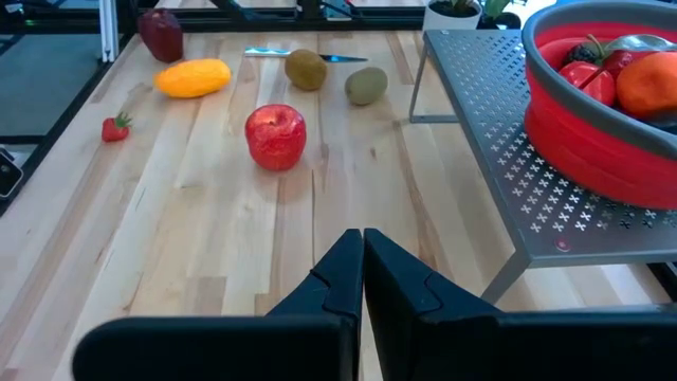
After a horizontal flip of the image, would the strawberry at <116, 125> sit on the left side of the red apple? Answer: No.
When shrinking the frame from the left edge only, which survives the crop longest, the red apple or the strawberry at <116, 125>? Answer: The red apple.
